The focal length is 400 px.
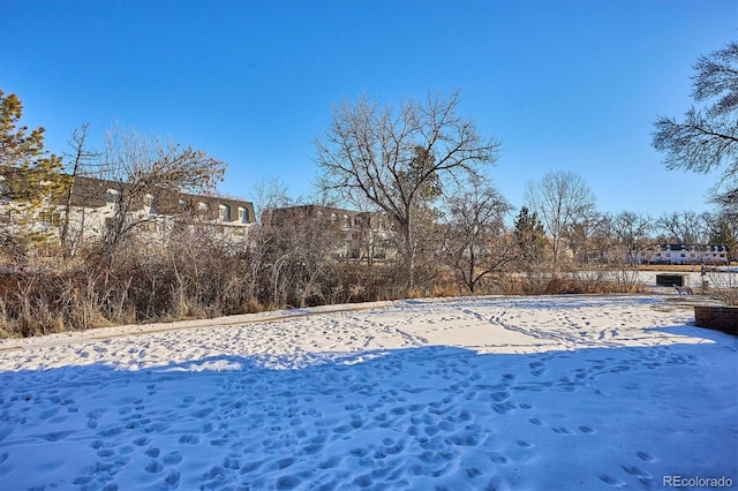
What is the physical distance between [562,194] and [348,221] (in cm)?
2914

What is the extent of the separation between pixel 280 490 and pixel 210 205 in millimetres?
11925

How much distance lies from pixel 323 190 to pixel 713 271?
1593cm

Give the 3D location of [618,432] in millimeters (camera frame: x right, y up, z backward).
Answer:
(1975, -1483, -3148)

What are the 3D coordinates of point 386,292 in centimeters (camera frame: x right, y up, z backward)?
(63, -165, -1410)

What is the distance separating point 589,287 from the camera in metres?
16.3

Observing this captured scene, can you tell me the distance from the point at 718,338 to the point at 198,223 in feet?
39.4

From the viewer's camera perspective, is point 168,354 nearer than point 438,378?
No

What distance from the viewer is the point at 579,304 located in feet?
37.0

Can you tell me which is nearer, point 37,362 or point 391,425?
point 391,425

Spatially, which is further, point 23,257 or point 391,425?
point 23,257

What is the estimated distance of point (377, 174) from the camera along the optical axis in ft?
64.8

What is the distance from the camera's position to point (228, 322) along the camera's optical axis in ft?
28.3

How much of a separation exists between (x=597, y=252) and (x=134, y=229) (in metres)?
18.5

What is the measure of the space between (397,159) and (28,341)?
15.9m

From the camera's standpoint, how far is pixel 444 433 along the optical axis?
3.21 meters

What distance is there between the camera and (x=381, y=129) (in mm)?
19344

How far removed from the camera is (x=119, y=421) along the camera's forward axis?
11.6 ft

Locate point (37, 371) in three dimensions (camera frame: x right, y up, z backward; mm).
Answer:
(-4104, -1563, -4926)

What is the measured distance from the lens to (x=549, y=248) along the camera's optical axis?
63.8ft

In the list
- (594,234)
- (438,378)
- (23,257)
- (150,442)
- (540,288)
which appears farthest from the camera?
(594,234)

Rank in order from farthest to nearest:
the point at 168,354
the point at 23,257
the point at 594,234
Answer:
1. the point at 594,234
2. the point at 23,257
3. the point at 168,354

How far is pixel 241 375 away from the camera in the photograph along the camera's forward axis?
4.84 metres
